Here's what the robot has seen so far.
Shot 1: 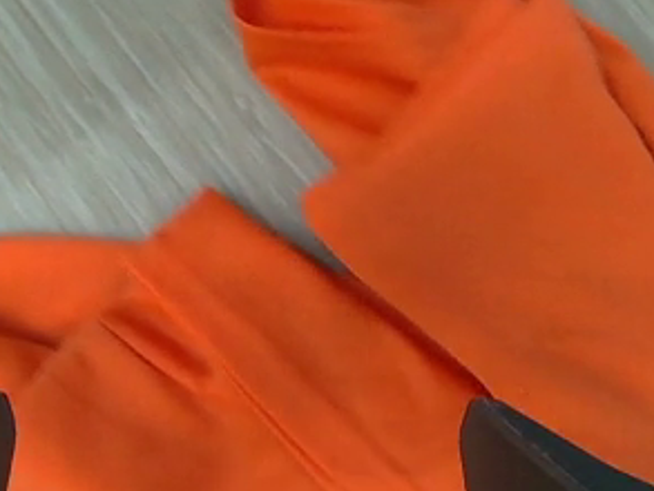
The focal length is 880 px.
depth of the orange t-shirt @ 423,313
about 28.6 cm
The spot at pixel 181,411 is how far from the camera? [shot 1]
about 29.4 cm
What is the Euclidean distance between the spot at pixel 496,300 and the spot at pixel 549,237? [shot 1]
about 2.8 cm
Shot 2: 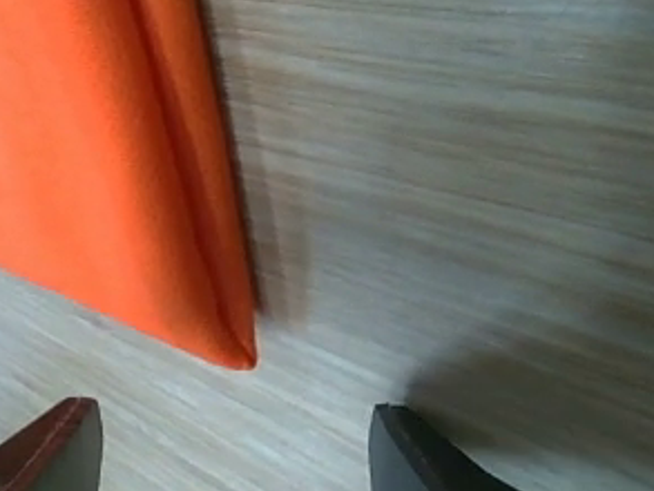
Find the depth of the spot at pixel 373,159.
about 12.5 cm
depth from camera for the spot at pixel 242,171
about 14.7 cm
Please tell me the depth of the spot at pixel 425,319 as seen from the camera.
about 13.5 cm
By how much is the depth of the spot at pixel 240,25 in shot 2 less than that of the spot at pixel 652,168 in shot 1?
16.8 cm
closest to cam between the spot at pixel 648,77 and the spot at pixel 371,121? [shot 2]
the spot at pixel 648,77
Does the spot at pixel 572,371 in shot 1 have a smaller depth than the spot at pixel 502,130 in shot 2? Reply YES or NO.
NO
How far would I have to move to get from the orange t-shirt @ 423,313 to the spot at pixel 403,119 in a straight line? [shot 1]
about 6.9 cm
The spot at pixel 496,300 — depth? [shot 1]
about 28.7 cm
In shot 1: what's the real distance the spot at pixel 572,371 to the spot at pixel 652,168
about 7.4 cm
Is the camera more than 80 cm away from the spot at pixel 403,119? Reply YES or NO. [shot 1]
NO
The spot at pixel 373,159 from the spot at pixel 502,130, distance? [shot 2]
about 2.2 cm
